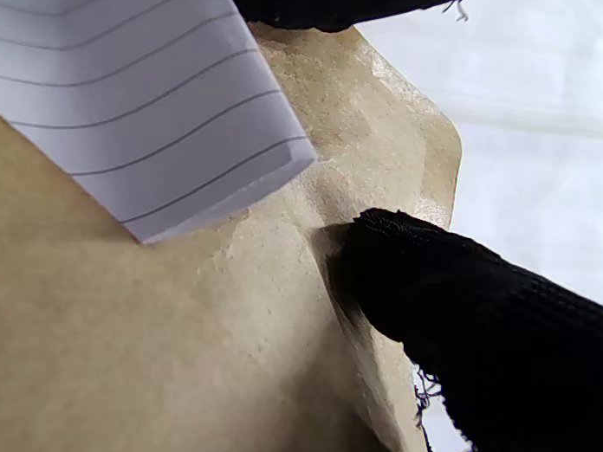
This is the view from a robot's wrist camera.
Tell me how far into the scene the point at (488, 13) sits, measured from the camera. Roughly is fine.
About 73 centimeters.

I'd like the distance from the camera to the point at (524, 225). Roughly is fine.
The camera is 60 centimeters from the point at (524, 225).

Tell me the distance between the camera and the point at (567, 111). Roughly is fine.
Maybe 69 centimeters.

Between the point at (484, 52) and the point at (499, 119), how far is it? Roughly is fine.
Close to 11 centimeters.

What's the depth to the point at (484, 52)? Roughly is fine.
Depth: 70 centimeters.

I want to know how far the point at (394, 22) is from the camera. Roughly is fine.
Close to 69 centimeters.

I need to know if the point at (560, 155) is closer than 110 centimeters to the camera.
Yes.

